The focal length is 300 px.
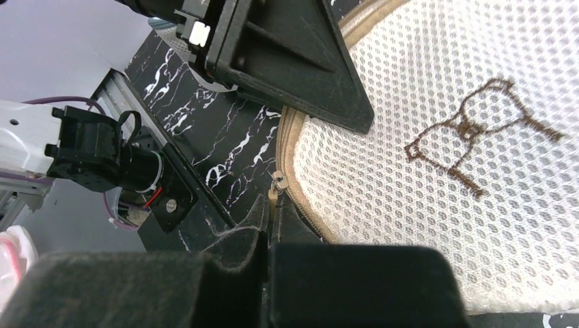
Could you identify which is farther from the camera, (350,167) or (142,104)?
(142,104)

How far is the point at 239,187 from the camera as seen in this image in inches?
14.59

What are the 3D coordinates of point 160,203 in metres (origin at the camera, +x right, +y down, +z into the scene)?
(-0.190, 0.053, 0.431)

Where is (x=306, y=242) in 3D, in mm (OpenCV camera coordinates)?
(5, 22, 86)

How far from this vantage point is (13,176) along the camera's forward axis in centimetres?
60.0

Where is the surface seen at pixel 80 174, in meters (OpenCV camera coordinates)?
(-0.246, 0.009, 0.344)

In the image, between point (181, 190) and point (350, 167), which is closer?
point (350, 167)

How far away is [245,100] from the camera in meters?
0.41

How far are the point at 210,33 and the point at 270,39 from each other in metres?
0.03

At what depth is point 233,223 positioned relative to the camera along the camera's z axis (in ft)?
1.19

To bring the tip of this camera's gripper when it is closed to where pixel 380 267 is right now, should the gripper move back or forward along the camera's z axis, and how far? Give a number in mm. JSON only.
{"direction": "back", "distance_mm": 117}

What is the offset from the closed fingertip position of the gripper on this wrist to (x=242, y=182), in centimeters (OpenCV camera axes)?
(-5.2, 0.2, 22.1)

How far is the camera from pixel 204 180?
40.4cm

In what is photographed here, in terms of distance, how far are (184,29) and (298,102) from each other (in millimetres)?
59

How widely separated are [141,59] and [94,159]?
31.9 centimetres

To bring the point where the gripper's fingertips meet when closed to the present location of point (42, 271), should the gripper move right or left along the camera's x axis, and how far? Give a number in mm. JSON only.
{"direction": "left", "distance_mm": 19}

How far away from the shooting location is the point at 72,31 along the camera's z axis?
1.750 feet

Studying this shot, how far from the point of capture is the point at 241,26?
127 millimetres

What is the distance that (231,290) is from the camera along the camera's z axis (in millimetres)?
48

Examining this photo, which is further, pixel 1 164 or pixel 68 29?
pixel 68 29

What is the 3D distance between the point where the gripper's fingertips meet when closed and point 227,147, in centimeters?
26.6

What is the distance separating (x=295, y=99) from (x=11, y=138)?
1.041 ft

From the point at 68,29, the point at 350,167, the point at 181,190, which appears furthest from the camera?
the point at 68,29

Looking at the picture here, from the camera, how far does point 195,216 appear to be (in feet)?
1.30

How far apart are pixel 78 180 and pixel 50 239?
31.9 centimetres

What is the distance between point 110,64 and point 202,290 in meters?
0.71

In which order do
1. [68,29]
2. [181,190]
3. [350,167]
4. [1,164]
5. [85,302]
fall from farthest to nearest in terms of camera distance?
[68,29]
[181,190]
[1,164]
[350,167]
[85,302]
